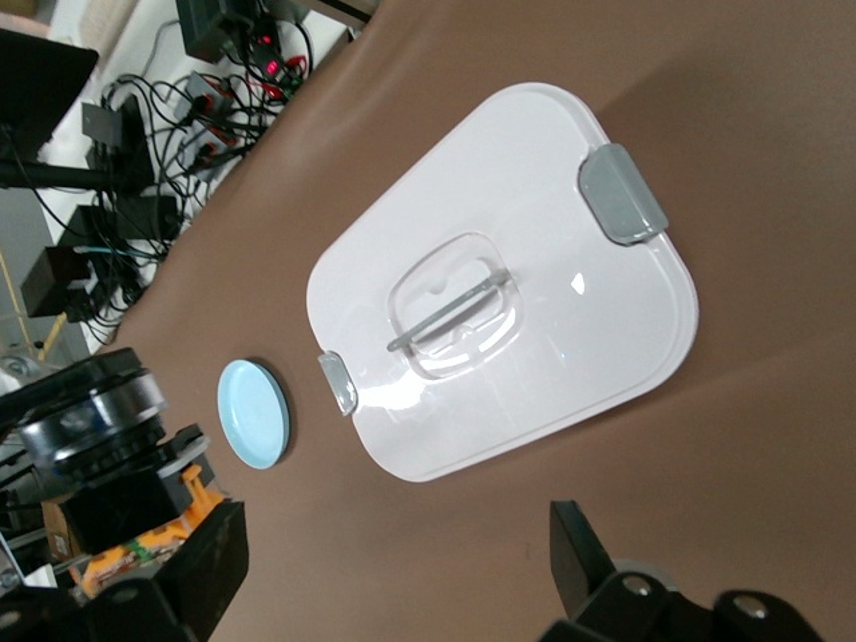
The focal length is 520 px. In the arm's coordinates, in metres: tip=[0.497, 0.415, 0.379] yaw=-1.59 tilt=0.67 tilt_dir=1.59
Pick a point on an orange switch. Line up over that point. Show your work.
Orange switch: at (141, 542)
Going straight down, the gripper lands at: (624, 373)
Gap right in the image: about -0.160 m
Gap up in the image: about -0.061 m
Image right, in the arm's axes = (cos(yaw), sin(yaw)) = (cos(-1.59), sin(-1.59)) = (-0.019, -1.000)
Image up, in the arm's axes = (-sin(yaw), cos(yaw)) = (1.000, -0.019)
Move = gap right * image right + gap up * image up = -0.160 * (-0.019, -1.000) + (-0.061) * (1.000, -0.019) = (-0.058, 0.161) m
Target = tip + move = (0.497, 0.415) + (-0.058, 0.161) = (0.439, 0.576) m
Length of the move = sqrt((-0.058)^2 + 0.161^2) = 0.171 m
Lined up already (within 0.02 m)? 0.171 >= 0.02, so no
